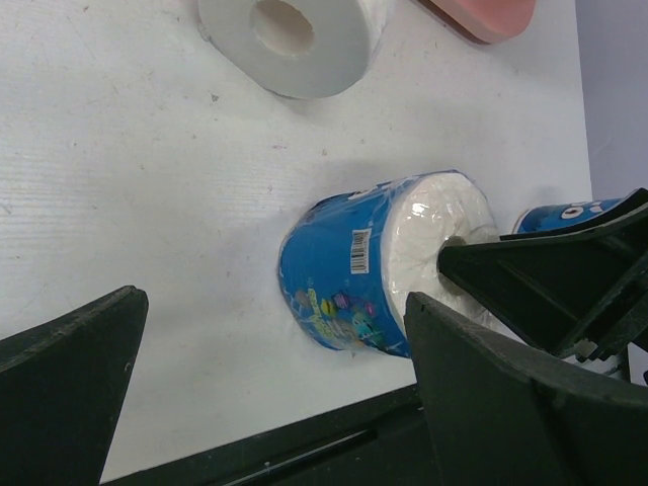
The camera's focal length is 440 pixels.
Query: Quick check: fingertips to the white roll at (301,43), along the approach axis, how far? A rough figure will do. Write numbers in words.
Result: seven inches
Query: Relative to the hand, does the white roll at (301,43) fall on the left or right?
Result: right
